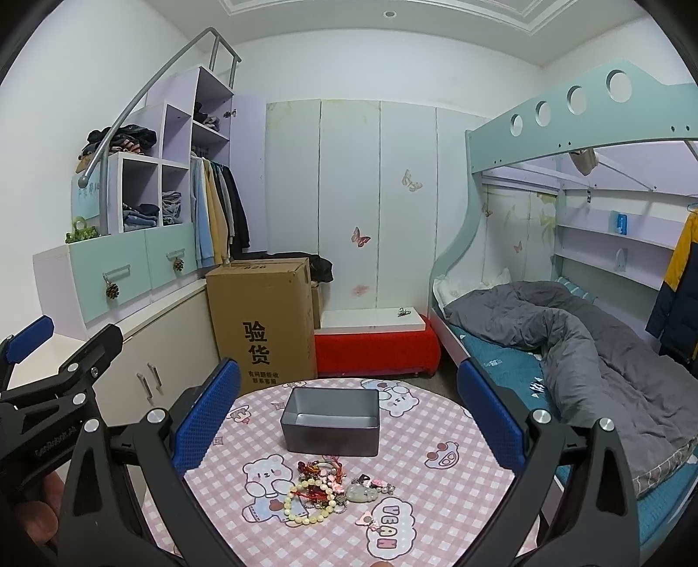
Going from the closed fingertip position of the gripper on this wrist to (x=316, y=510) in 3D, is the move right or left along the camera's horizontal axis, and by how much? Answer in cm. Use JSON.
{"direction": "left", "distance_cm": 4.3}

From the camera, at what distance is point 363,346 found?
1536 mm

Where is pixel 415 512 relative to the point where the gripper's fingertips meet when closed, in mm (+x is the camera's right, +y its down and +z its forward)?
(83, 253, 113)

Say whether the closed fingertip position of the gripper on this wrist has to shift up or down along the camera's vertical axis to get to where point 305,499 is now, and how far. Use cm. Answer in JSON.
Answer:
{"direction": "down", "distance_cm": 24.9}

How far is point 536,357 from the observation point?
1.006 metres

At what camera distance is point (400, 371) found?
63.08 inches

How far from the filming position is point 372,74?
1438 millimetres

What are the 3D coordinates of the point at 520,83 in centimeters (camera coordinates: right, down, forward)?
(142.0, -165.8, 139.9)

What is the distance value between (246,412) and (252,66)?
2.112m

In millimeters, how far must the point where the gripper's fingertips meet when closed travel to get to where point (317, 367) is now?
1511

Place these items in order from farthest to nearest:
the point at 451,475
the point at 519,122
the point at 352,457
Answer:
the point at 519,122, the point at 352,457, the point at 451,475

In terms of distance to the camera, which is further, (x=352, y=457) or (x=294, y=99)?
(x=294, y=99)

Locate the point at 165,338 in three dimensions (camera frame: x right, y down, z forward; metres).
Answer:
(-0.658, 0.194, 0.792)

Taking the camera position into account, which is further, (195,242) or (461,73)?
(461,73)

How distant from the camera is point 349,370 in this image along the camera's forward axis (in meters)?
1.576

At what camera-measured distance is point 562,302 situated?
119.3 centimetres

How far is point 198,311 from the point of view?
3.414 feet

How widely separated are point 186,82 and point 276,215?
1049mm

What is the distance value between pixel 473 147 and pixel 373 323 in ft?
4.392

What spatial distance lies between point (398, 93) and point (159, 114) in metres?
1.474

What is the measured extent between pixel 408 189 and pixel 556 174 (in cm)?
101.5

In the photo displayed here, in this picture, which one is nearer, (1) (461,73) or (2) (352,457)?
(2) (352,457)

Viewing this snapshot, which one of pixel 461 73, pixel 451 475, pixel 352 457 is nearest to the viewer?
pixel 451 475

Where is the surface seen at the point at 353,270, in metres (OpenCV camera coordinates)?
(0.033, -0.094, 1.793)

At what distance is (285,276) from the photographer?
1.064 metres

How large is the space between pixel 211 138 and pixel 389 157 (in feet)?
3.745

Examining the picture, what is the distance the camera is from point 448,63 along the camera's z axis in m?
1.392
